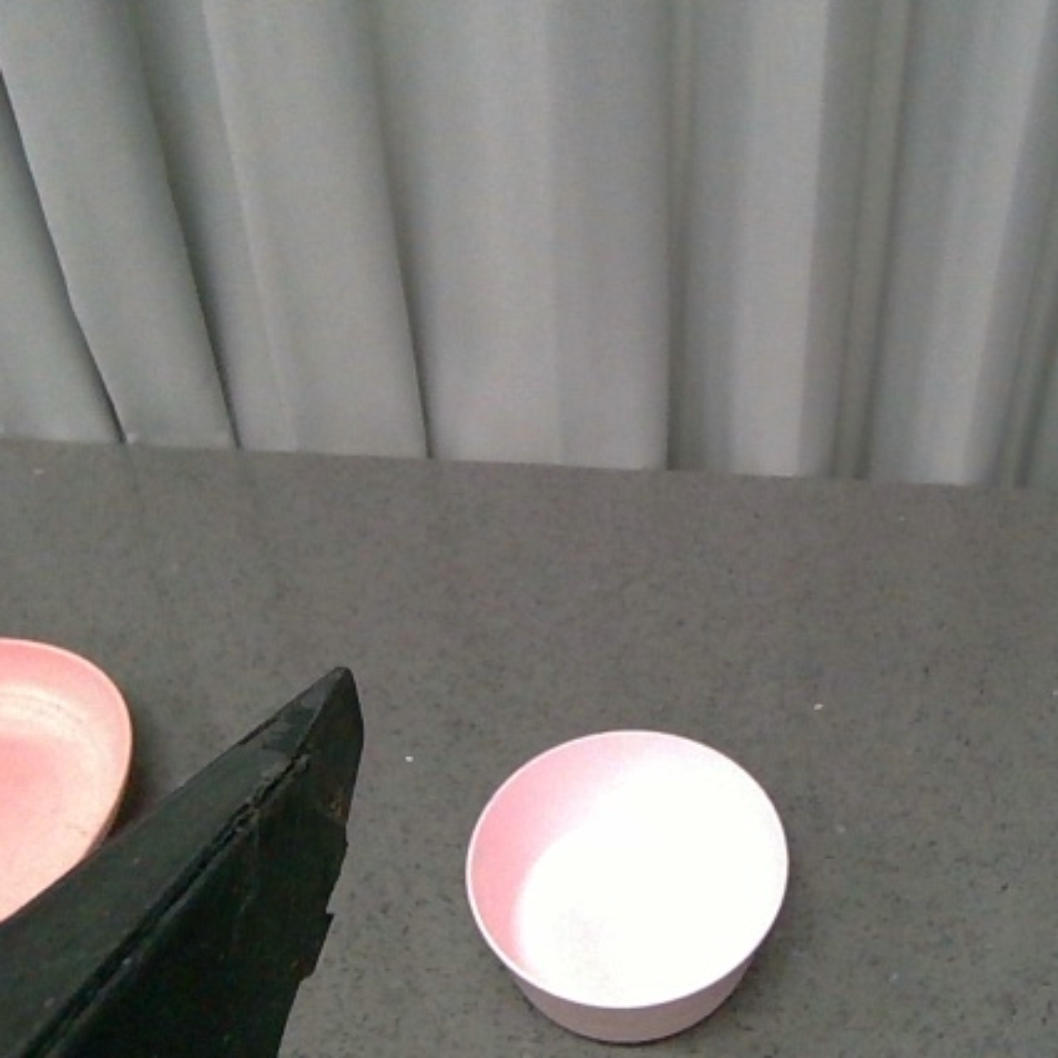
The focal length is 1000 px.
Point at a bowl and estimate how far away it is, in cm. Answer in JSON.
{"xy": [628, 857], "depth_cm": 43.0}
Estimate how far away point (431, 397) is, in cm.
71.8
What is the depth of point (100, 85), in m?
0.587
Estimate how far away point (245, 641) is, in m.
0.553
